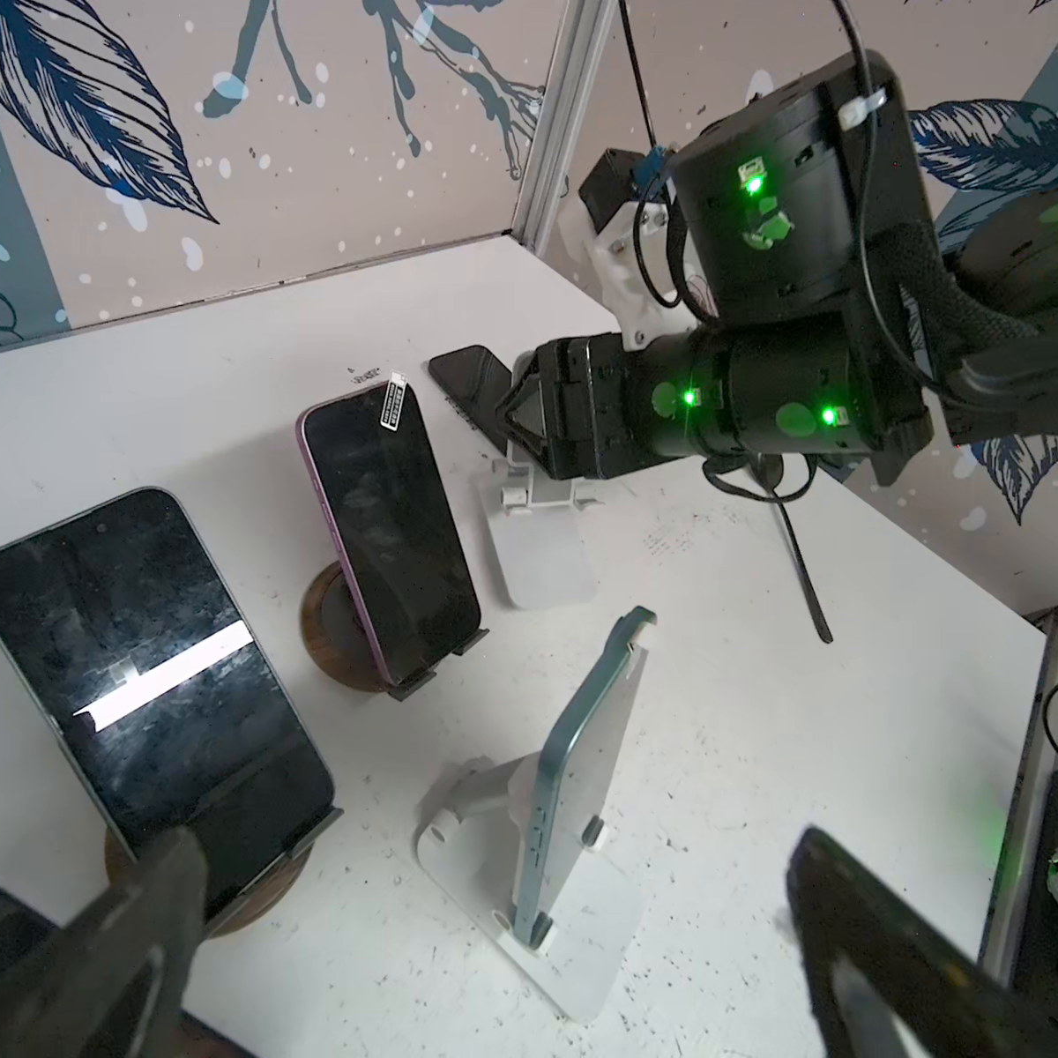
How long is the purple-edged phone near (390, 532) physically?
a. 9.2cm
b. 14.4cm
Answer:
b
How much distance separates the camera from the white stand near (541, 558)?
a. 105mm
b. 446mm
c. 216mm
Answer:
b
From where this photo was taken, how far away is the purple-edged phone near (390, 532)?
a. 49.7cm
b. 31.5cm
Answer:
b
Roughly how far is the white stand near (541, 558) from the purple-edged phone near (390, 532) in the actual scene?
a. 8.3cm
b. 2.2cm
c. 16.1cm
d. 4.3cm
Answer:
c
